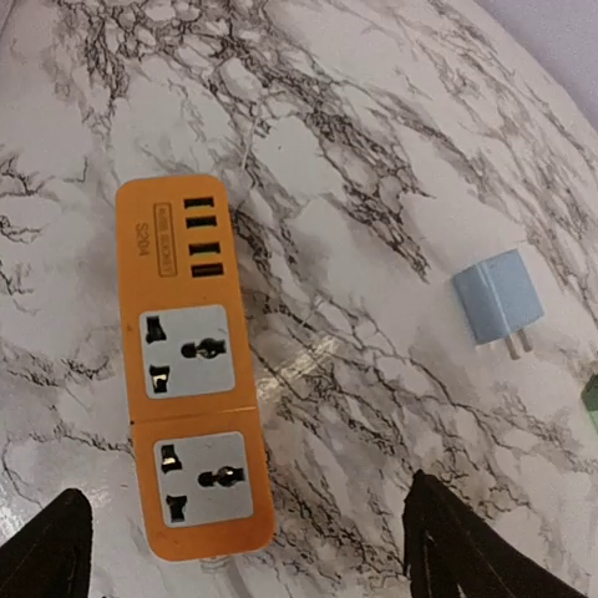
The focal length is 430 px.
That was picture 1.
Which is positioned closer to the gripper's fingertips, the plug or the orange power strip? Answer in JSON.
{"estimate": "orange power strip"}

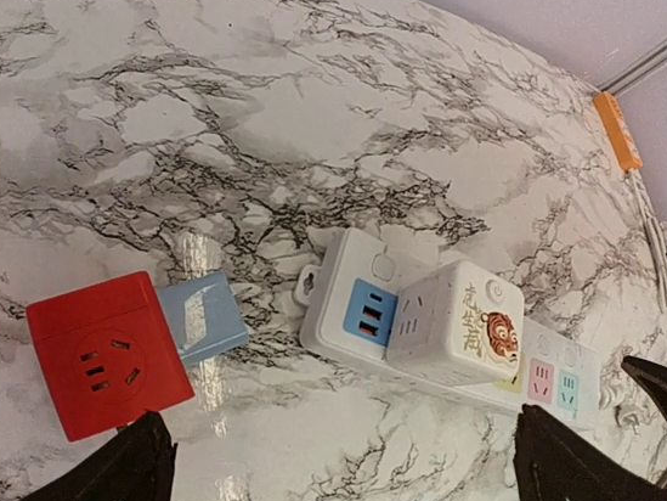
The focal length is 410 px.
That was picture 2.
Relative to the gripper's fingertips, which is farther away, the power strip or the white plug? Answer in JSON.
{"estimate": "power strip"}

